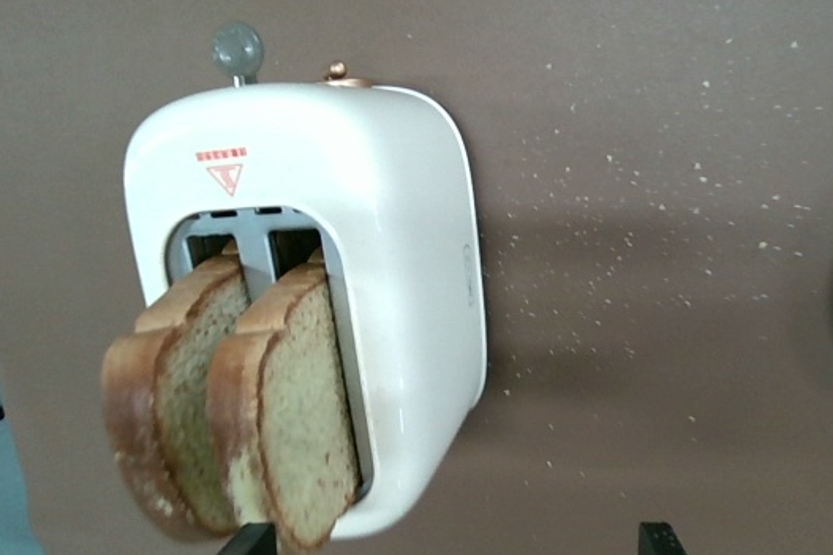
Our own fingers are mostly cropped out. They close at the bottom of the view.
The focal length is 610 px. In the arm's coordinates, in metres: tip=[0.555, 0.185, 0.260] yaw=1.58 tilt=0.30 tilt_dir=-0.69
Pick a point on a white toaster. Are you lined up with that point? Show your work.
White toaster: at (399, 234)
Going straight down, the gripper lands at: (560, 272)
Offset right in the picture: about -0.056 m
Offset up in the picture: about 0.056 m
Picture right, in the arm's axes = (cos(yaw), sin(yaw)) = (cos(1.58), sin(1.58)) = (-0.009, 1.000)
Picture up, in the arm's axes = (-sin(yaw), cos(yaw)) = (-1.000, -0.009)
Move = offset right * picture right + offset up * picture up = -0.056 * (-0.009, 1.000) + 0.056 * (-1.000, -0.009) = (-0.055, -0.057) m
Goal = tip + move = (0.555, 0.185) + (-0.055, -0.057) = (0.500, 0.128) m
Length of the move = sqrt((-0.055)^2 + (-0.057)^2) = 0.079 m
Lined up (within 0.02 m)? 0.079 >= 0.02, so no
